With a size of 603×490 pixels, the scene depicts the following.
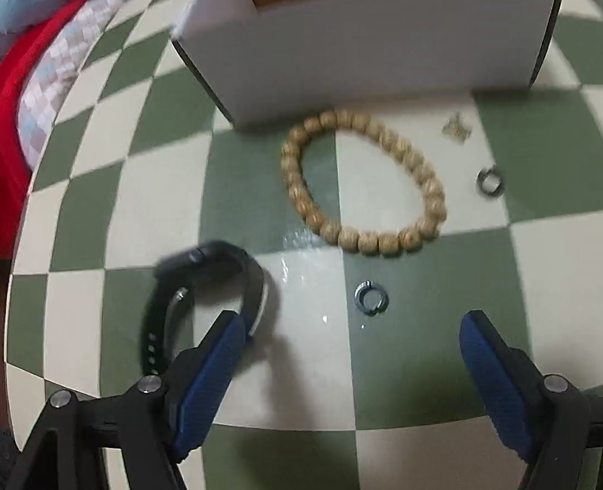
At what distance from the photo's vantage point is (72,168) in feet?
0.787

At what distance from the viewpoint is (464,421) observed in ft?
0.369

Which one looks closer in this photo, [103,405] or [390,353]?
[103,405]

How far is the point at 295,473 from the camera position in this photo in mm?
126

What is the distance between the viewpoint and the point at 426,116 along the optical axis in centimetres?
15.8

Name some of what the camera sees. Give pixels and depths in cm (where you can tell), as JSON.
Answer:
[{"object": "checkered table", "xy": [571, 290], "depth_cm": 11.2}, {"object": "white box", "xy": [365, 62], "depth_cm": 14.3}, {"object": "wooden bead bracelet", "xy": [363, 184]}, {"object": "black watch", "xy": [204, 295], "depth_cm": 16.3}, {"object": "small metal ring", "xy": [371, 296]}]

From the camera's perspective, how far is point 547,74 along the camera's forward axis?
143 millimetres

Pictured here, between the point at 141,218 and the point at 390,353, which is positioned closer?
the point at 390,353

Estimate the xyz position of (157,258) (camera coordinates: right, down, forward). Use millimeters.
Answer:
(-82, 9, 180)

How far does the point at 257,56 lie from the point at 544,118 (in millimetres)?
151

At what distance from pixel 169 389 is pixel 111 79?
1.028 ft

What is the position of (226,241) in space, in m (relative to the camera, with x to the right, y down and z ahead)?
(-0.034, -0.001, 0.153)

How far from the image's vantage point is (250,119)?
18.5cm

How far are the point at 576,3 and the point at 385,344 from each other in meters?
0.294

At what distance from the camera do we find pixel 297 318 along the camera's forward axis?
14.7 cm

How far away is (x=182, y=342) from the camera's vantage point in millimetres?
160

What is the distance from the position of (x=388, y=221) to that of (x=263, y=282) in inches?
2.45

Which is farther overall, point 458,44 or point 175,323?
point 175,323
